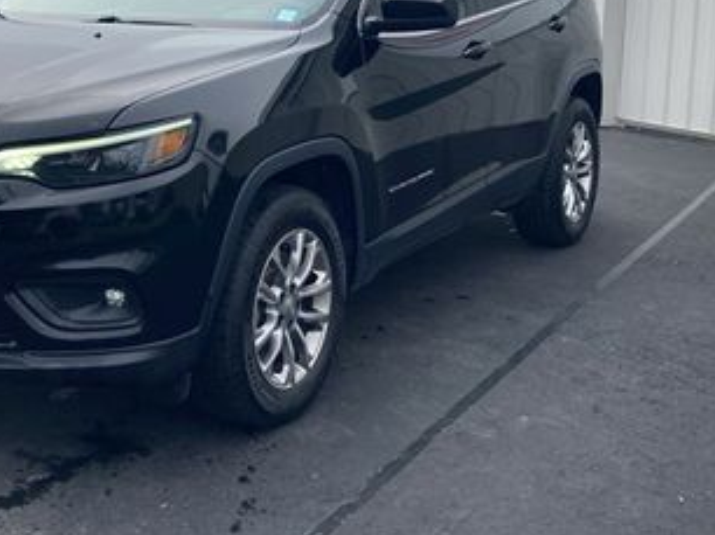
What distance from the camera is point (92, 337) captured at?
336 centimetres

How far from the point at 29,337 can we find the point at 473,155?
2.53m

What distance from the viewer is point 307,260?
406cm

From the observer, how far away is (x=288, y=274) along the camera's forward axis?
3.97 m

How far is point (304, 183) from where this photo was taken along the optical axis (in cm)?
411

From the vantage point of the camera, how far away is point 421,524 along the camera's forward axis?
3510mm

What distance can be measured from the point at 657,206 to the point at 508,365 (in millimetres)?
3476

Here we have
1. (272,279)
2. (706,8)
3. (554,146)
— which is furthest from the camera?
(706,8)

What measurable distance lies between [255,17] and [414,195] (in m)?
1.03

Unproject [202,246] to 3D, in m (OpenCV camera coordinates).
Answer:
(-0.47, -0.06, 3.49)

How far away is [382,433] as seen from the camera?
4.10 m

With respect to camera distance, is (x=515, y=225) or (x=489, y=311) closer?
(x=489, y=311)

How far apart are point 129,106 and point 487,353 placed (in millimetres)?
2165

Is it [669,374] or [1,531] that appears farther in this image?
[669,374]

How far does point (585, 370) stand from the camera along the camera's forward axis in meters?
4.83

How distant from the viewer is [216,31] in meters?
4.07

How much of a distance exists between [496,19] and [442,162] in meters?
0.90

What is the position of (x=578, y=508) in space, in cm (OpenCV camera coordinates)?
(65, 71, 368)

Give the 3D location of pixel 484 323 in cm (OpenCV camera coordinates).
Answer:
(56, 24, 532)

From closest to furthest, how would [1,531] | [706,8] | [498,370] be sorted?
[1,531]
[498,370]
[706,8]

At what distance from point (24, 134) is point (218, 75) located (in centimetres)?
68

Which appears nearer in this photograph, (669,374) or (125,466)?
(125,466)

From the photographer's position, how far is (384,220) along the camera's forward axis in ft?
14.9
